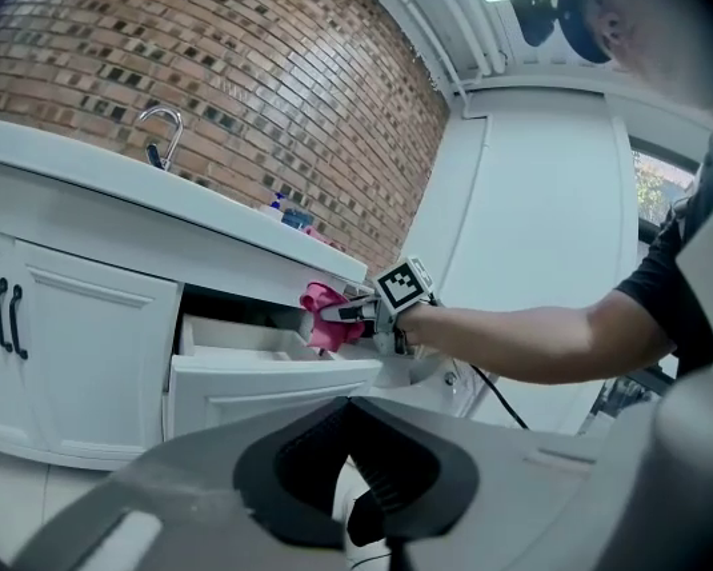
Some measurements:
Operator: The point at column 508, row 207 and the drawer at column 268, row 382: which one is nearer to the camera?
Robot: For the point at column 508, row 207 versus the drawer at column 268, row 382, closer to the camera is the drawer at column 268, row 382.
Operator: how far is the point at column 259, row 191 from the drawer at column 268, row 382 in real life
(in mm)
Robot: Going straight from the drawer at column 268, row 382 to the point at column 259, row 191 covers 743 mm.
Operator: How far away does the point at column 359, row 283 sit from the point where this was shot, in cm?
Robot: The estimated depth of the point at column 359, row 283 from the camera is 49.0 cm.
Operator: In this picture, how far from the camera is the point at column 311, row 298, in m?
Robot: The estimated depth of the point at column 311, row 298 from the camera is 0.358 m.
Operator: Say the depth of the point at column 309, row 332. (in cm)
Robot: The point at column 309, row 332 appears at a camera distance of 46.4 cm.
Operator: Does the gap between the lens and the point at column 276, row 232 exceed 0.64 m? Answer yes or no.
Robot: No
